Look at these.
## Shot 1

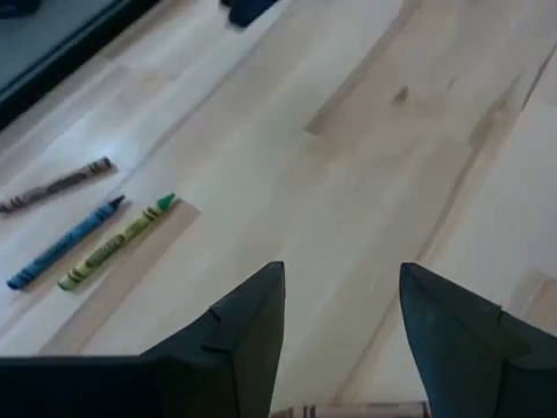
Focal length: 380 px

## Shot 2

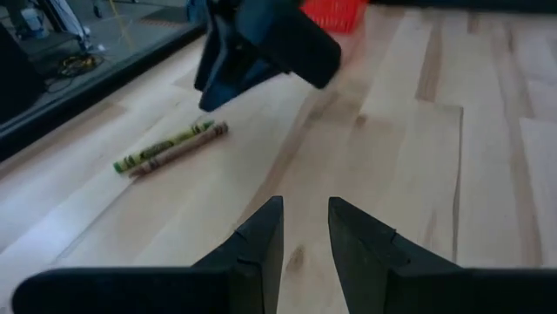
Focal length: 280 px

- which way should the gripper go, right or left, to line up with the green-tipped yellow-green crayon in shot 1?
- left
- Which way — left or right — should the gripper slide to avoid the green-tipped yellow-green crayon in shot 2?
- right
